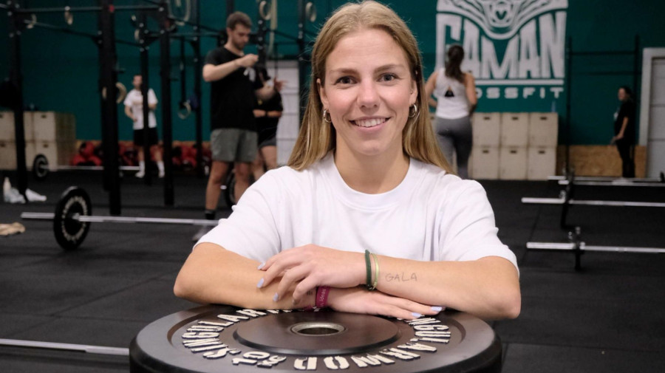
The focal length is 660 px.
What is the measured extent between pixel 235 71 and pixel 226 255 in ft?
10.5

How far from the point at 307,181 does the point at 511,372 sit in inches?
43.0

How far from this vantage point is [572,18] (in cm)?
937

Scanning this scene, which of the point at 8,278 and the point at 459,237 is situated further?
the point at 8,278

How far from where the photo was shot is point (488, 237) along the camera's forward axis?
1129mm

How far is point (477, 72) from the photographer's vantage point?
9695 millimetres

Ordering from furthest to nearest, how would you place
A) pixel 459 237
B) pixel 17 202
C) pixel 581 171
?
pixel 581 171, pixel 17 202, pixel 459 237

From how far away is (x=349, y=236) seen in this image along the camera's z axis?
1.24 metres

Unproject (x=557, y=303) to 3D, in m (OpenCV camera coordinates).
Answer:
(0.98, 0.51, 2.85)

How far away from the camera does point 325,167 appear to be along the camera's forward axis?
52.0 inches

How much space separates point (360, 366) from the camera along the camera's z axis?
0.74 meters

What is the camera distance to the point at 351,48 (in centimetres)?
113

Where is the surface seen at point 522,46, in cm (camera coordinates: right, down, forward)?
(275, -203, 948)

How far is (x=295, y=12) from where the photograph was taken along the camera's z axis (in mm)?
10203

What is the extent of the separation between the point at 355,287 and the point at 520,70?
9105mm

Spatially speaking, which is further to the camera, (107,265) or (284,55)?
(284,55)

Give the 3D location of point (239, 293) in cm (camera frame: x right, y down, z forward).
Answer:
(-15, 17, 103)

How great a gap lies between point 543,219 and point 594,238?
99 cm

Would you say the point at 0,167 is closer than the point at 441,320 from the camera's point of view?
No

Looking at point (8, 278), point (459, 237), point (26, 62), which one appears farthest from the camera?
point (26, 62)

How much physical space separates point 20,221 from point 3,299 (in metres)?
2.55

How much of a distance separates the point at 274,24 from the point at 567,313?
598 centimetres

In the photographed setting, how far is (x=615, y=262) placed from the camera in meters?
3.74
